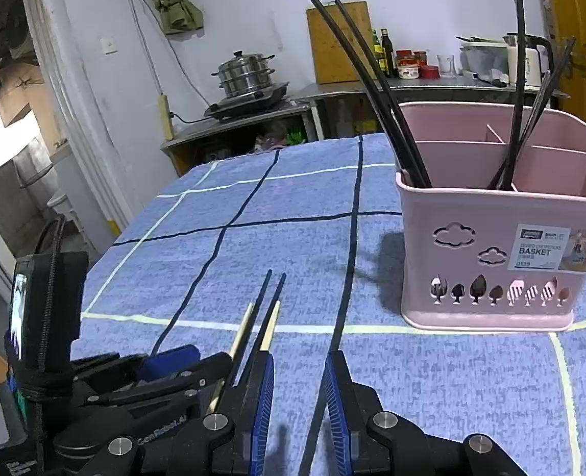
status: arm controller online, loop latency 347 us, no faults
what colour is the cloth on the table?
The cloth is blue.
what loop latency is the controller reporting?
The reported loop latency is 347 us.
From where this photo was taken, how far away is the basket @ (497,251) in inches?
6.2 inches
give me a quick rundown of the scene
A gripper is reaching over a cloth-covered table, with a few thin dark and pale sticks near its fingers. A pink plastic container on the right holds some long black sticks. Behind it is a kitchen-like area with a metal steamer pot, bottles and jars on counters.
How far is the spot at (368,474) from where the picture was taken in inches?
2.2 inches
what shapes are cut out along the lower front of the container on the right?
There's a row of cutouts shaped like cutlery, such as spoons and forks.
